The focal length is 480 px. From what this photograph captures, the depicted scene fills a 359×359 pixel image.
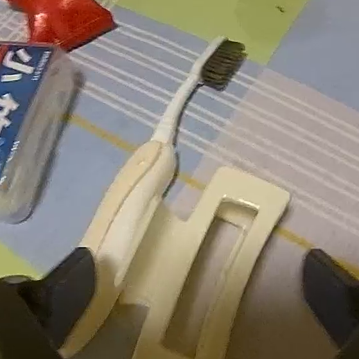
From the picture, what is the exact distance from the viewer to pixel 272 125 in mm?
228

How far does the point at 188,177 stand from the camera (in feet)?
0.716

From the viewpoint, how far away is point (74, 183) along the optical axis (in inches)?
8.66

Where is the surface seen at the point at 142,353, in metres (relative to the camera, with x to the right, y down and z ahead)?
(-0.015, 0.068, 0.178)

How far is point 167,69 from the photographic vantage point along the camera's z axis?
24.7cm

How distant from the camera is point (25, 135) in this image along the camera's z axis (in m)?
0.203

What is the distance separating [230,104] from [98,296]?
11.3 cm

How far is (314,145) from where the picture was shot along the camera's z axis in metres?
0.222

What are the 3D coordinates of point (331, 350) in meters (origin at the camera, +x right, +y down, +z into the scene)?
(0.061, 0.071, 0.180)

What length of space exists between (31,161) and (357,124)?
156mm

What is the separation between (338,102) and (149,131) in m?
0.096

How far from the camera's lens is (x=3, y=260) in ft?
0.670

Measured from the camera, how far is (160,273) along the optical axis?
0.640 feet

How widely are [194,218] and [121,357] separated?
0.216 feet
